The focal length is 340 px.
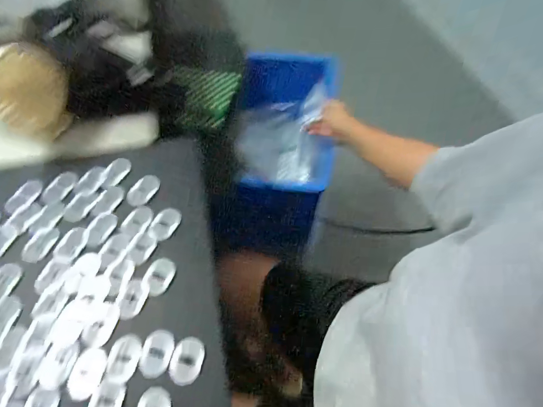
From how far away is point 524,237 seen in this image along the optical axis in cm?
27.5

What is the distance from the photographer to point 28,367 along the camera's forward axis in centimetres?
29.1

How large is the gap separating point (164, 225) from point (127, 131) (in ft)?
0.494

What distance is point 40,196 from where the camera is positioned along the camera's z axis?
1.248 feet

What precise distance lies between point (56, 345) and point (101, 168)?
0.203 m

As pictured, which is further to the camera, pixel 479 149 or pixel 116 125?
pixel 116 125

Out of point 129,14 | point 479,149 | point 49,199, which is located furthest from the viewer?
point 129,14

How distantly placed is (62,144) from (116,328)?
25.0 cm

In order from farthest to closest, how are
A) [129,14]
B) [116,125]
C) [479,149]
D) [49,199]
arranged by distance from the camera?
1. [129,14]
2. [116,125]
3. [49,199]
4. [479,149]

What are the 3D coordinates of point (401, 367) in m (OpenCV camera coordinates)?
(0.116, 0.147, 0.301)

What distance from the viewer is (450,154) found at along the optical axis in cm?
38.1

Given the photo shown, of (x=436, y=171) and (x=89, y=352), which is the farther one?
(x=436, y=171)

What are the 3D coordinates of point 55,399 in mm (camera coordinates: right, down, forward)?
(-187, 169, 279)

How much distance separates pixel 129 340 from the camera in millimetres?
308

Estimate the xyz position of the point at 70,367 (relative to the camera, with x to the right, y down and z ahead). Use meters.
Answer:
(-0.181, 0.148, 0.292)

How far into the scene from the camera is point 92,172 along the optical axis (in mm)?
402

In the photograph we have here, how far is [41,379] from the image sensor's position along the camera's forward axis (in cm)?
28.6

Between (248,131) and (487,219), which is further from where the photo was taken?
(248,131)

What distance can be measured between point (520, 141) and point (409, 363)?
0.211 m

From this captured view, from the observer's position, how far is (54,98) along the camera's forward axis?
398mm

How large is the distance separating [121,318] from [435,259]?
12.02 inches

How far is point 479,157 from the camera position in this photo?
327mm

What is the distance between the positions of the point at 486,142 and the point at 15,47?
49.9cm
